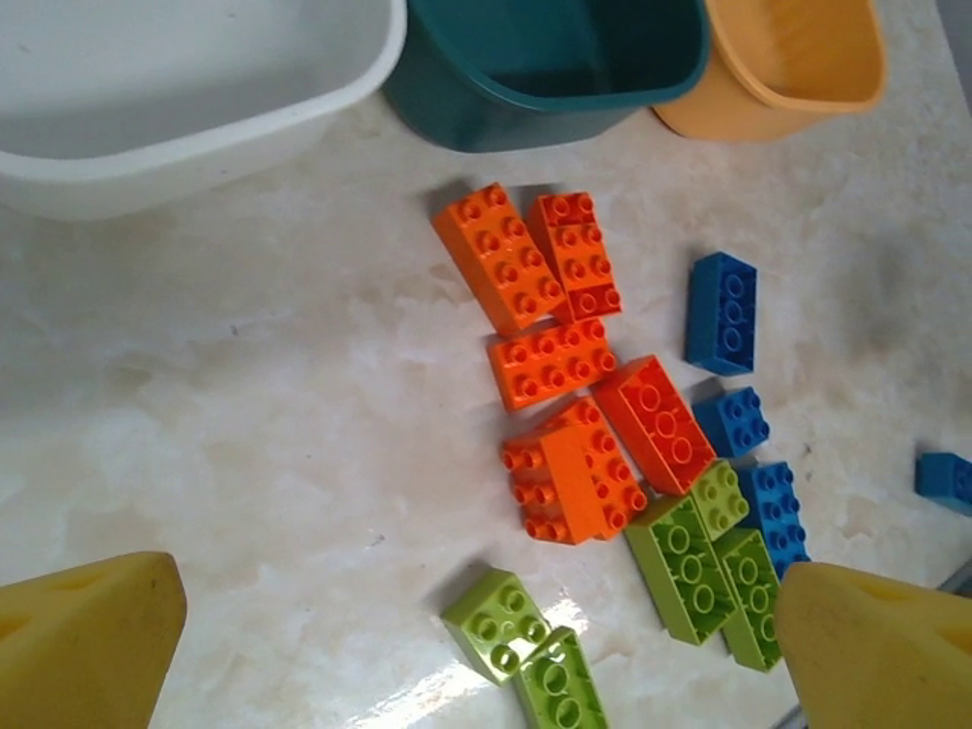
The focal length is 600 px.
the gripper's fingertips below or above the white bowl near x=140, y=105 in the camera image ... Below
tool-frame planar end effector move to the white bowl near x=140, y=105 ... Left: 130 millimeters, then up: 64 millimeters
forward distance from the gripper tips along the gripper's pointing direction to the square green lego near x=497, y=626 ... 98 millimeters
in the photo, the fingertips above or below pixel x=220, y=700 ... Above
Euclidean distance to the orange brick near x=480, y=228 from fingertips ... 199 millimeters
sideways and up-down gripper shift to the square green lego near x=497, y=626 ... Right: 7 millimeters, then down: 122 millimeters
